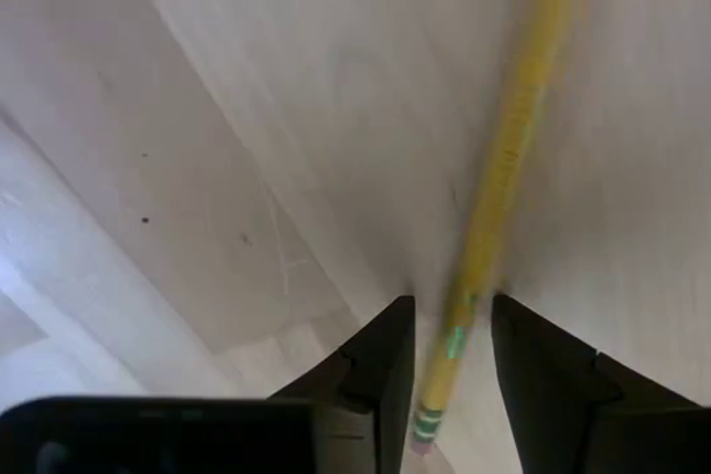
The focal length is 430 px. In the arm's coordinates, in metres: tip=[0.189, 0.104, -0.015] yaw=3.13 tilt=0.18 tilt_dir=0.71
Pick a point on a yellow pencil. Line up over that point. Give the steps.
Yellow pencil: pixel (497, 198)
Where the gripper would land: (456, 314)
Gap right in the picture ≈ 0.008 m
Gap up in the picture ≈ 0.033 m
Picture right, in the arm's axes = (cos(yaw), sin(yaw)) = (cos(3.13), sin(3.13)) = (-1.000, 0.012)
Picture up, in the arm's axes = (-sin(yaw), cos(yaw)) = (-0.012, -1.000)
Move = gap right × picture right + gap up × picture up = 0.008 × (-1.000, 0.012) + 0.033 × (-0.012, -1.000) = (-0.008, -0.033) m
New position = tip + move = (0.189, 0.104) + (-0.008, -0.033) = (0.181, 0.071) m
Length of the move = √((-0.008)² + (-0.033)²) = 0.034 m
Lined up before moving (within 0.02 m)? 0.034 ≥ 0.02, so no
